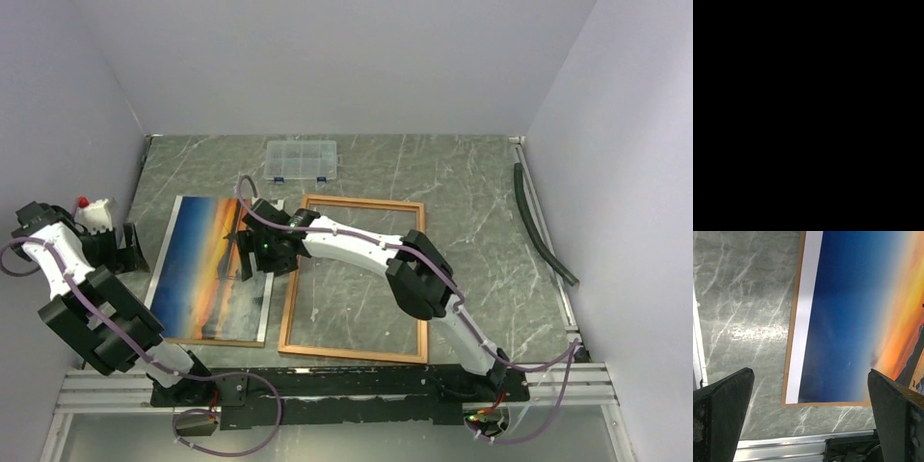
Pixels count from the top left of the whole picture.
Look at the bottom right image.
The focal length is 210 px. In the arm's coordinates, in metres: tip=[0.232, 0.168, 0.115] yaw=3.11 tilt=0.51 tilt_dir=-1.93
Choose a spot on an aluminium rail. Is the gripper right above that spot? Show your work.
Aluminium rail: pixel (779, 442)
Spot straight below the gripper: (797, 327)
Offset right in the image ~ -0.034 m
Offset up in the image ~ -0.187 m
Image right, in the arm's axes = (cos(yaw), sin(yaw)) = (cos(3.11), sin(3.11)) = (-1.000, 0.032)
Image up, in the arm's axes = (-sin(yaw), cos(yaw)) = (-0.032, -1.000)
Move = offset right * image right + offset up * image up = -0.034 * (-1.000, 0.032) + (-0.187) * (-0.032, -1.000) = (0.040, 0.186) m
Goal = tip + move = (0.232, 0.168) + (0.040, 0.186) = (0.272, 0.354) m
Distance to move = sqrt(0.040**2 + 0.186**2) = 0.190 m
Lined up (within 0.02 m)? 0.190 >= 0.02, so no
